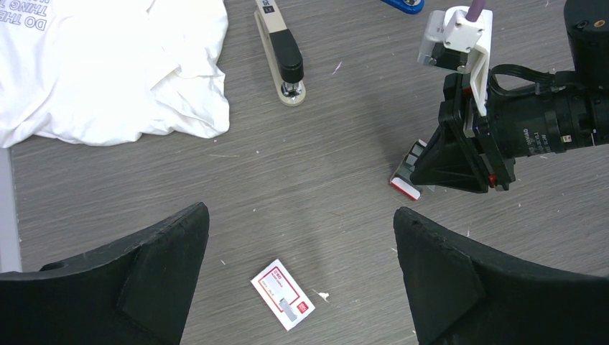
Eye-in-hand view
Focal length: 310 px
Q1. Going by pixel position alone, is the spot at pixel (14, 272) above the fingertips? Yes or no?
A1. No.

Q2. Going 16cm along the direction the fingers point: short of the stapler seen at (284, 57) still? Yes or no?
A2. Yes.

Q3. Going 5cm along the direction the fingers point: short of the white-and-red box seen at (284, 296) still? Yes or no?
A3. No.

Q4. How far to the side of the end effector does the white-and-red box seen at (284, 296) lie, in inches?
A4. Left by 0.7in.

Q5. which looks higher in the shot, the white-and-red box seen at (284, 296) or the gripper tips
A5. The gripper tips.

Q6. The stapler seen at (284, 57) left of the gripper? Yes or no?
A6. Yes.

